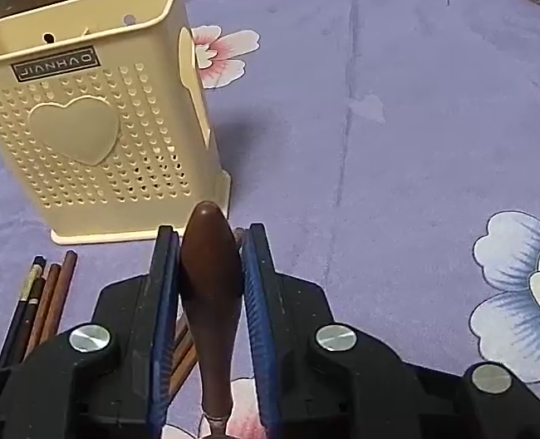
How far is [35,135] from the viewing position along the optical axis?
0.278 metres

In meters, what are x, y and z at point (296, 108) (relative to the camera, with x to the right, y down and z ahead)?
(0.022, -0.092, 0.420)

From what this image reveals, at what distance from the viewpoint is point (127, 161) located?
296 mm

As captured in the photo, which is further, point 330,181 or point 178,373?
point 330,181

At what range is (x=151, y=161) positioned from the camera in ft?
0.971

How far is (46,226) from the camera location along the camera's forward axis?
365 millimetres

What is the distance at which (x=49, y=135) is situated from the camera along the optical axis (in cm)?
27.8

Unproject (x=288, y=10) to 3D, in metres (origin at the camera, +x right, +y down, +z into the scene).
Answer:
(0.025, -0.238, 0.552)

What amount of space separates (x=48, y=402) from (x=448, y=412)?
0.060 meters

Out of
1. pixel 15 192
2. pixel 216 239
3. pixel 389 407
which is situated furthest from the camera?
pixel 15 192

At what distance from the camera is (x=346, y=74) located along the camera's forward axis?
0.440 meters

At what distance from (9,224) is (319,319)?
353mm

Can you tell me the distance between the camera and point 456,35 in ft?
1.476

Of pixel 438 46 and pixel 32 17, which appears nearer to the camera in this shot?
pixel 32 17

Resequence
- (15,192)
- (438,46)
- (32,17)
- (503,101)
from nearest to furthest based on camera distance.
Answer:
(32,17) → (503,101) → (15,192) → (438,46)

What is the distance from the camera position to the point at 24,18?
11.33 inches

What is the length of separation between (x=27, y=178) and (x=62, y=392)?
0.907 feet

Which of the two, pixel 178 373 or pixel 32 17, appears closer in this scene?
pixel 178 373

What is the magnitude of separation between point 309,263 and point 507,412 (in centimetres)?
24.1

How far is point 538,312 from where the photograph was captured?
0.250 meters

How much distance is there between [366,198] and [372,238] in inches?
1.37

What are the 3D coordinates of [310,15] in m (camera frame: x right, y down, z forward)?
(0.048, -0.221, 0.528)

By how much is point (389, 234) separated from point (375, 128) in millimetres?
105
